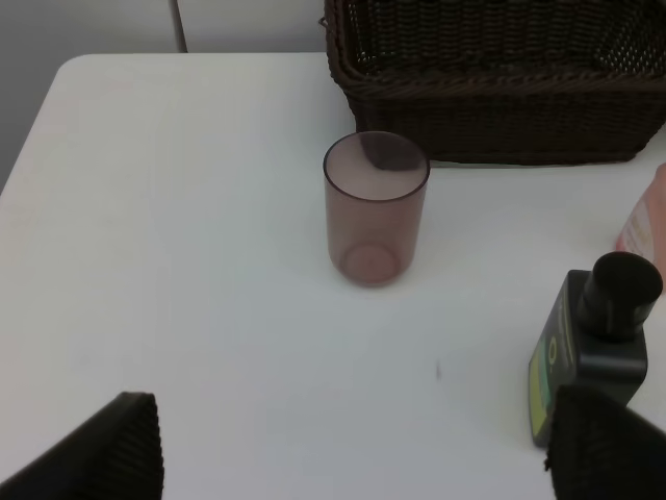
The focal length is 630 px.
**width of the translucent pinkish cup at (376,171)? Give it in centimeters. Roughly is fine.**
6 centimeters.

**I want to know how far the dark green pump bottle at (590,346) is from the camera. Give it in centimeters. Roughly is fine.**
31 centimeters.

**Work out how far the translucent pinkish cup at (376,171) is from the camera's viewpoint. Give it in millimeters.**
439 millimeters.

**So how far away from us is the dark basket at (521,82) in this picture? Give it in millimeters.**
460 millimeters.

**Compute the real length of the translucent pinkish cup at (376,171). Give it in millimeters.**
109 millimeters.

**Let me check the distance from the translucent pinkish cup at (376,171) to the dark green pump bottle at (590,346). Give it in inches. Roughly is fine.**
7 inches.

